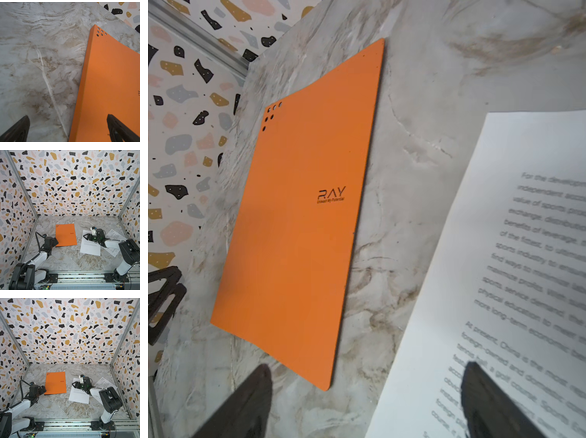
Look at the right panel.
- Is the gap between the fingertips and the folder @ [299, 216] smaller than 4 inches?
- No
